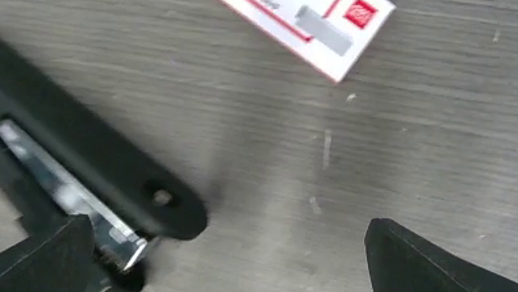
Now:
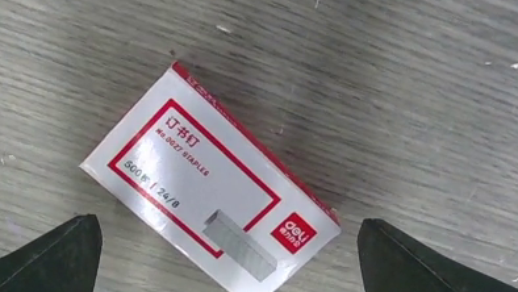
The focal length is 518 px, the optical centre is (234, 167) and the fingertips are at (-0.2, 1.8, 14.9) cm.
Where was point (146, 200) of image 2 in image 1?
[256, 7]
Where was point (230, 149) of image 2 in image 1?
out of view
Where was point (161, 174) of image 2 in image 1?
out of view
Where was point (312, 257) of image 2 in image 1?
[377, 31]
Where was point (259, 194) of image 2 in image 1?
out of view
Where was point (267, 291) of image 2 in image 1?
[348, 63]
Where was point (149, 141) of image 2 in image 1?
out of view
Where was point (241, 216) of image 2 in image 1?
[321, 7]
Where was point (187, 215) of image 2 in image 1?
[284, 14]
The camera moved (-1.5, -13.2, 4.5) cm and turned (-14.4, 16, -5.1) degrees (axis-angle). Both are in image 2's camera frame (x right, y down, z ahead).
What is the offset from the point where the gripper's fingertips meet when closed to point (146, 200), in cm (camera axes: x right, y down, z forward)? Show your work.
Same point in image 1: (256, 7)
Lens distortion: small
Without the rotation = (256, 7) rotated by (14.4, -16, 5.1) degrees = (125, -162)
Shift in y = -162 - 200 = -362 px
Pixels from centre = -162 - 167 = -329 px
Depth = (focal length × move down - pixels from centre × move ahead) / shift = (518 × (-13.2) - (-329) × 4.5) / (-362) = (-6837.6 - (-1480.5)) / (-362) = -5357.1 / (-362) = 14.8 cm
Right of the camera = (x - centre x) × depth / focal length = (146 - 234) × 14.8 / 518 = -2.5 cm
Down from the camera = (y - centre y) × depth / focal length = (200 - 167) × 14.8 / 518 = 0.9 cm
Offset = (right, down, depth) - fingertips = (-2.5, 0.9, 14.8) - (-0.2, 1.8, 14.9) = (-2.3, -0.9, -0.1) cm
Is that point where the fingertips would close? maybe
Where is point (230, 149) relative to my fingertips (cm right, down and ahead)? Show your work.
Same point in image 1: out of view, so can't triangulate
Estimated depth ≈ 14.4 cm
Right of the camera = (x - centre x) × depth / focal length = (230 - 234) × 14.4 / 518 = -0.1 cm
Down from the camera = (y - centre y) × depth / focal length = (149 - 167) × 14.4 / 518 = -0.5 cm
Offset = (right, down, depth) - fingertips = (-0.1, -0.5, 14.4) - (-0.2, 1.8, 14.9) = (0.1, -2.3, -0.5) cm
Is that point where the fingertips would close? no
